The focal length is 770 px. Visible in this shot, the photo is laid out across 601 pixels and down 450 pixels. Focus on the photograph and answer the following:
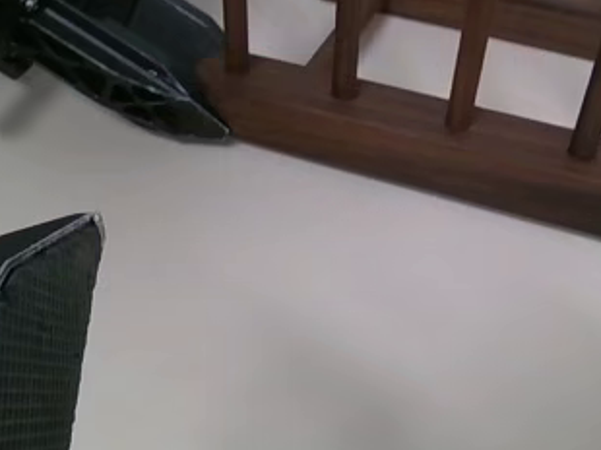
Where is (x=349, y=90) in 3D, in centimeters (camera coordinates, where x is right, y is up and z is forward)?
(1.6, 4.3, 24.2)

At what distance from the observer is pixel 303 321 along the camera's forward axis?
0.205 m

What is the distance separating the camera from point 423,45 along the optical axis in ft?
0.969

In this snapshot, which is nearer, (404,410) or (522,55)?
(404,410)

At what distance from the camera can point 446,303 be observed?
21.0cm

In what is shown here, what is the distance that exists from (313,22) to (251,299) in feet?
0.467

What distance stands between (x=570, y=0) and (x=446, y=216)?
11.7cm

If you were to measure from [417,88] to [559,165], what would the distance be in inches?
2.64

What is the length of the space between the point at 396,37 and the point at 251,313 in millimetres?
143

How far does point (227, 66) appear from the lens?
0.250m

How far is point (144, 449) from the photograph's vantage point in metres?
0.181

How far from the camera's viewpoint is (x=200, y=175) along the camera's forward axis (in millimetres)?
244

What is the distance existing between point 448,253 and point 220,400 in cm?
7.9

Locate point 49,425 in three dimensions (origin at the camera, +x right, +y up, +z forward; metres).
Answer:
(-0.027, -0.022, 0.084)

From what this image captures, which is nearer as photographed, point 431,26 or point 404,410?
point 404,410

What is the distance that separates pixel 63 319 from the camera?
0.088 m

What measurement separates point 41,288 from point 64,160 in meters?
0.178

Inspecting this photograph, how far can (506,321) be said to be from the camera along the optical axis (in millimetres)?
205

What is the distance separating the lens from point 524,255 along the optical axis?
22.2cm

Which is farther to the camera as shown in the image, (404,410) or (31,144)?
(31,144)

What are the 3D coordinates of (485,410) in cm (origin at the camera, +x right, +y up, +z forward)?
(4.4, -4.4, 18.6)
